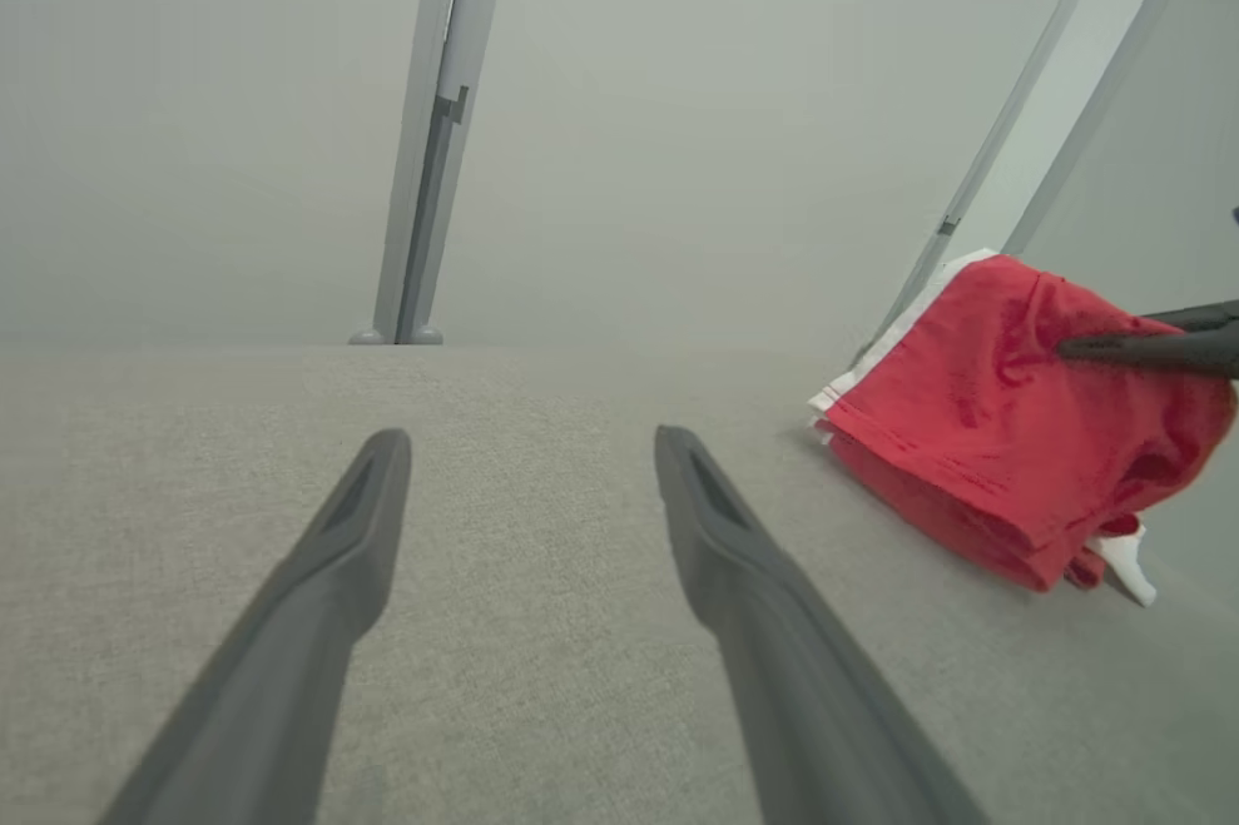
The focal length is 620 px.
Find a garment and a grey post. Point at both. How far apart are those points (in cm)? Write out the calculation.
Garment: pixel (994, 437), depth ≈ 33.4 cm
Grey post: pixel (431, 138), depth ≈ 61.8 cm
Offset in the image plane ≈ 46.1 cm
Depth offset = 61.8 - 33.4 = 28.4 cm
Straight-line distance = √(offset in the image plane² + depth offset²) = √(46.1² + 28.4²) = 54.1 cm
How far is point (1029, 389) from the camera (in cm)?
33.3
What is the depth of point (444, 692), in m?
0.18
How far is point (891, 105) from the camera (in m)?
0.90
